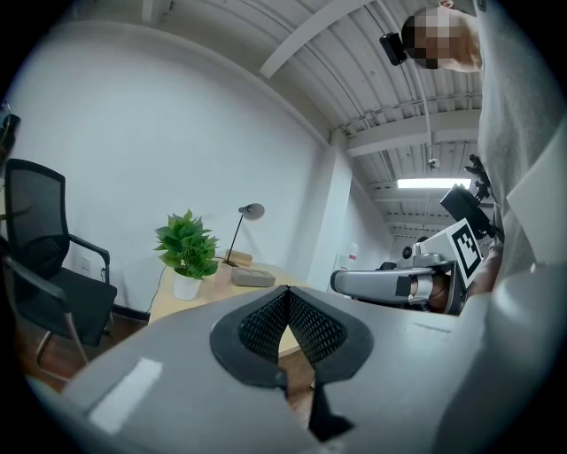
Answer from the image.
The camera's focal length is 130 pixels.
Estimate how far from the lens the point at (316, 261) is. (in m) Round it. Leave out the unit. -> 1.4
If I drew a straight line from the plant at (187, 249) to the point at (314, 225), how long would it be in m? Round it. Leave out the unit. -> 1.3
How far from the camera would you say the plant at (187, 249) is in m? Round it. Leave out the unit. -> 0.3
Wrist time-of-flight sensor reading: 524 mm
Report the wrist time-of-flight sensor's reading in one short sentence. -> The wrist time-of-flight sensor reads 524 mm.
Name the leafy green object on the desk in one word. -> Plant
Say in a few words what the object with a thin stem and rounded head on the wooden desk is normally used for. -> Lighting up a desk
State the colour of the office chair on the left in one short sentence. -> The office chair is black.
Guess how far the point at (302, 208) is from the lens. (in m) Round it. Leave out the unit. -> 1.5
